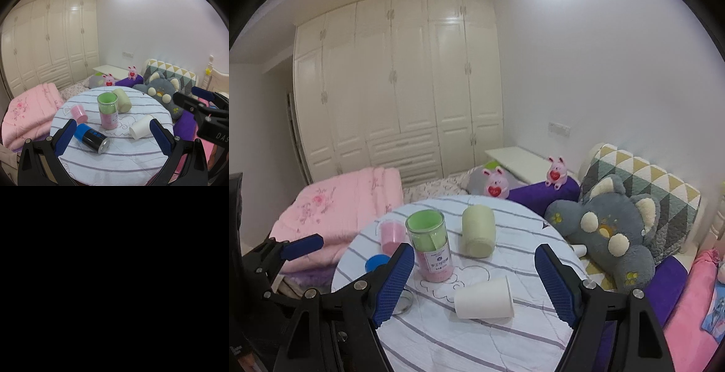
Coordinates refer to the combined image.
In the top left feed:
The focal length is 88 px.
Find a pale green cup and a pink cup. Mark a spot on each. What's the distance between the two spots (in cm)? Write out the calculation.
Pale green cup: pixel (122, 100), depth ≈ 37.8 cm
Pink cup: pixel (78, 113), depth ≈ 32.7 cm
Offset across the image ≈ 18.3 cm
Depth offset = 37.8 − 32.7 = 5.1 cm
Total distance = √(offset across the image² + depth offset²) = √(18.3² + 5.1²) = 19.0 cm
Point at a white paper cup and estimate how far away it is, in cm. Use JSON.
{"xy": [141, 127], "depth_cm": 26.0}
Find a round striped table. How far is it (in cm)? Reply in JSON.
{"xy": [114, 160], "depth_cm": 21.4}
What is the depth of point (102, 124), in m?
0.322
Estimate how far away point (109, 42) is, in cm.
162.4
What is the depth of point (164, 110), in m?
0.387
